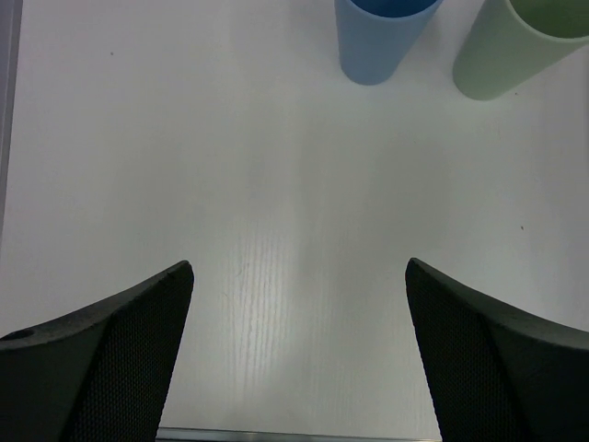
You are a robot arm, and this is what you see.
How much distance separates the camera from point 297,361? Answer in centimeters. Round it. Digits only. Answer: 35
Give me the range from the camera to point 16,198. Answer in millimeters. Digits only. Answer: 382
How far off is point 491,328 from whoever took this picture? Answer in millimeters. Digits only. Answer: 81
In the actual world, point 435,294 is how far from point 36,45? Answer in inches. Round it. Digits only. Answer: 19
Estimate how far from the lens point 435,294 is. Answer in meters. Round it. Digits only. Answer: 0.11
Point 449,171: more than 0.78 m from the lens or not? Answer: no
